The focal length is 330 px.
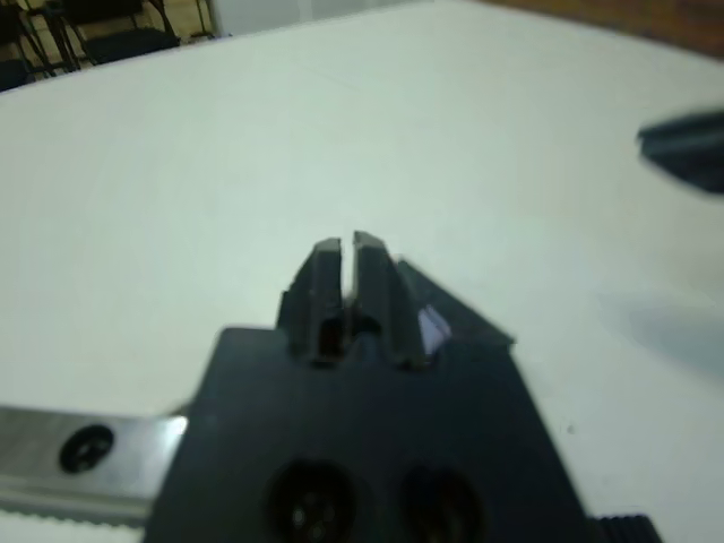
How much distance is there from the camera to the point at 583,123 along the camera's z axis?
305mm

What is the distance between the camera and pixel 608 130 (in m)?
0.294

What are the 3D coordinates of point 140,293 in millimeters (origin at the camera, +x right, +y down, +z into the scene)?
(-110, 11, 179)

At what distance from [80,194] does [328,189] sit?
18.0cm

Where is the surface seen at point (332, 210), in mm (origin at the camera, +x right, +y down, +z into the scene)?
(-9, -42, 225)

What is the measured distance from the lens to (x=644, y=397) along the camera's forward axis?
13.1 centimetres

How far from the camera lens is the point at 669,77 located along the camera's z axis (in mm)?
394

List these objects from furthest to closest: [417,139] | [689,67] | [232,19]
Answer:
1. [232,19]
2. [689,67]
3. [417,139]

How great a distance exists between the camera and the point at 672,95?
0.354 meters

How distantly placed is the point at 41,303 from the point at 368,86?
34.7 centimetres

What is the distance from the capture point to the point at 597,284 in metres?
0.173

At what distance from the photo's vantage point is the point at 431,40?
0.480m

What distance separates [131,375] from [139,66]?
44.0cm

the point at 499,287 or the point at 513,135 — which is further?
the point at 513,135

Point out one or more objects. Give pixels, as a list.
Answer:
- lid (476, 332)

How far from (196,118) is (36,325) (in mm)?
231

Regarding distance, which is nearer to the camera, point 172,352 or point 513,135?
point 172,352

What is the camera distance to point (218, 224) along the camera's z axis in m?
0.216
